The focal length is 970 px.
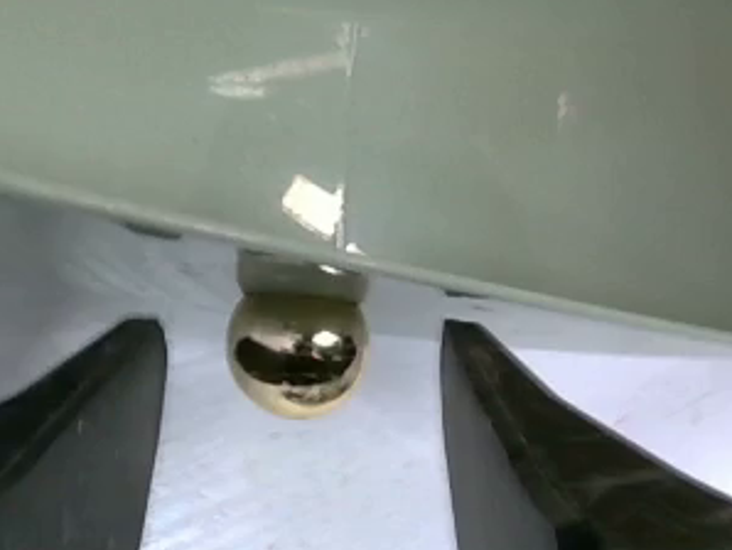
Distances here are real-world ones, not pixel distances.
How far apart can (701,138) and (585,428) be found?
0.132m

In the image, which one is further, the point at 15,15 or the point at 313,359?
the point at 15,15

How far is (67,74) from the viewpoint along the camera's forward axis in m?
0.184

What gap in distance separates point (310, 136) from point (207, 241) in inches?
3.81

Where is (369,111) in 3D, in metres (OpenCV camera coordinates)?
(0.001, -0.038, 0.223)

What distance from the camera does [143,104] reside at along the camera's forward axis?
194mm

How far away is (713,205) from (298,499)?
112 millimetres

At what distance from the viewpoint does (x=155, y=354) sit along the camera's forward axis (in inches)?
5.77

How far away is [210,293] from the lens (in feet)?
0.583

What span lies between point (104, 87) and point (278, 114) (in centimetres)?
4.0

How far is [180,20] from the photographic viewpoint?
0.198m

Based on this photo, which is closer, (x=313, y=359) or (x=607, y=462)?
(x=607, y=462)

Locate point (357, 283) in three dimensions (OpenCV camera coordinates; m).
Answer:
(-0.001, 0.001, 0.140)

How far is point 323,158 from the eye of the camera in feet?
0.714

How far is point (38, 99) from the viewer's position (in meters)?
0.181

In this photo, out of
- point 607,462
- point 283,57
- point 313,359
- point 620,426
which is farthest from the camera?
point 620,426

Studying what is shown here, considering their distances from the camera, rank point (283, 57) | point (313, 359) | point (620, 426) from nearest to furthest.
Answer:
point (313, 359)
point (283, 57)
point (620, 426)

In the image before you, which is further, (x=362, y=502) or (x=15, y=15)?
(x=362, y=502)

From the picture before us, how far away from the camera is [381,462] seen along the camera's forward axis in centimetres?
23.6

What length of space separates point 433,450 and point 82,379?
0.145 metres

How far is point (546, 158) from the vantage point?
22.4cm

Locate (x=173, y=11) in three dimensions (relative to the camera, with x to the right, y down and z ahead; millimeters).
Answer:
(-40, -55, 198)

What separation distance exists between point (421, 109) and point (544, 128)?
0.095 ft
